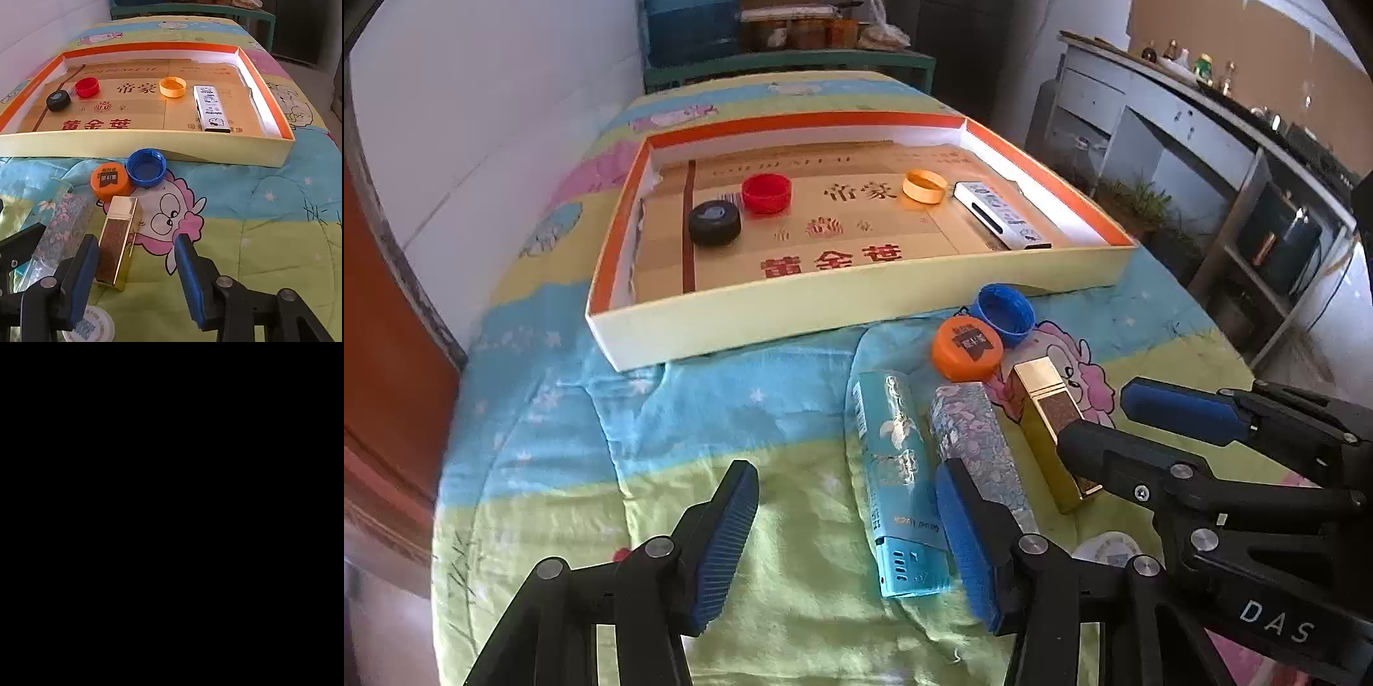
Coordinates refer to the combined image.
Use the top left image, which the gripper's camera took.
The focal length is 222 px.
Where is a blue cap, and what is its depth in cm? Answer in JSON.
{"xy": [145, 167], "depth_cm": 17.6}
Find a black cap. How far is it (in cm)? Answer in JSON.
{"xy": [58, 101], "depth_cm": 24.1}
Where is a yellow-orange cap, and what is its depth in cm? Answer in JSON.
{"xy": [173, 86], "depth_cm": 24.4}
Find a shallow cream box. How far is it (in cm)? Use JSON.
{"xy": [136, 147], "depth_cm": 17.8}
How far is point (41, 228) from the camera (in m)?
0.14
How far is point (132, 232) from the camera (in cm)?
14.0
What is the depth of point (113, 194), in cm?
16.1
